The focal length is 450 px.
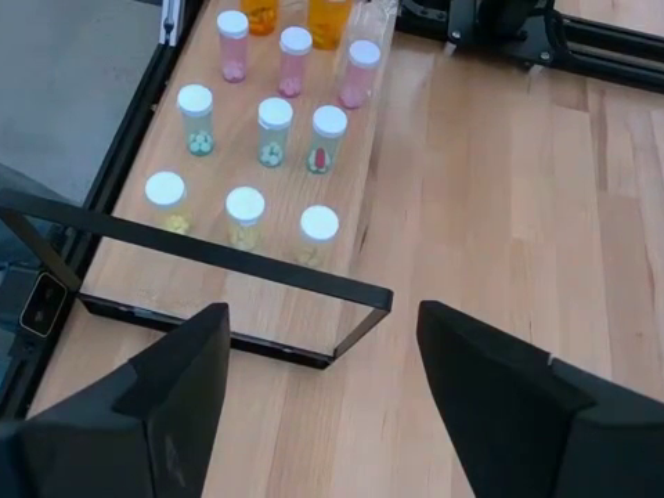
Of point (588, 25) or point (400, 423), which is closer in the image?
point (400, 423)

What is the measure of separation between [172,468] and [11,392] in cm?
35.8

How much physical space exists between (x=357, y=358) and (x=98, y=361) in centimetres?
21.5

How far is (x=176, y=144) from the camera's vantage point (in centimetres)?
38.8

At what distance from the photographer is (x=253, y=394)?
362mm

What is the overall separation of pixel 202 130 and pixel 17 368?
243 mm

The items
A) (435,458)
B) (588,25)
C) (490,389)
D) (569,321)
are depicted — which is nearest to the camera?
(490,389)

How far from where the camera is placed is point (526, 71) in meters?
0.568

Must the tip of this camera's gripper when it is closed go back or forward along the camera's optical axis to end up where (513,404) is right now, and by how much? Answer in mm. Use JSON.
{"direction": "back", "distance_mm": 33}

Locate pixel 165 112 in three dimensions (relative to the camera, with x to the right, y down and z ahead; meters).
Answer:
(-0.154, -0.126, 0.399)

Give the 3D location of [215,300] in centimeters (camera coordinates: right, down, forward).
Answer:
(-9.1, 4.0, 33.9)

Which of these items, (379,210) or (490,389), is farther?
(379,210)

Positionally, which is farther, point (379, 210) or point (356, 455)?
point (379, 210)

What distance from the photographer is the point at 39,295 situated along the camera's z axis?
1.028 feet

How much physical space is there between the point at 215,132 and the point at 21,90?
4.575 ft

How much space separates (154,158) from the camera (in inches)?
14.89

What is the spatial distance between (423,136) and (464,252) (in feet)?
0.455

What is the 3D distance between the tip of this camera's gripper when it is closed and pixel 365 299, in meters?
0.109

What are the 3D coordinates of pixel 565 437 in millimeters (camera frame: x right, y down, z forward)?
(32, 26, 66)

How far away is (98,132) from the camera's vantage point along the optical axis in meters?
1.357

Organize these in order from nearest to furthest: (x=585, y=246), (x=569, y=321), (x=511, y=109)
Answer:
(x=569, y=321), (x=585, y=246), (x=511, y=109)

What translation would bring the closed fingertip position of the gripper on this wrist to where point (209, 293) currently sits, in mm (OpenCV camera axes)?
(-95, 17, 231)

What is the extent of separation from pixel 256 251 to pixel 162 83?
0.782 feet

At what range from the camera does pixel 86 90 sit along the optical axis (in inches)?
55.50

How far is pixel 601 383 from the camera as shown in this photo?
0.072 meters

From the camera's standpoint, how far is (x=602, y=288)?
460 millimetres

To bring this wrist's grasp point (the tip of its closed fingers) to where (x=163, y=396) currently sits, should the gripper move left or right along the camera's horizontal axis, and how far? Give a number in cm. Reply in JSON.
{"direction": "left", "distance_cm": 2.3}
